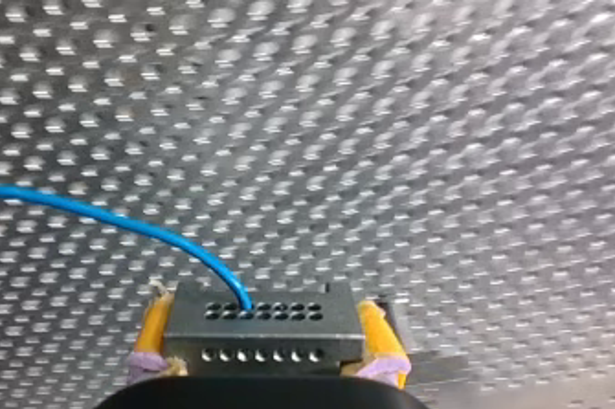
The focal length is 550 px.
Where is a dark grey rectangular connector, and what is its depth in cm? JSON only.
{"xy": [300, 334], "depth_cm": 11.6}
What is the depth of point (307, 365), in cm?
11.9
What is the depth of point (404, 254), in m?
0.350
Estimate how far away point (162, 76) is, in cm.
29.5
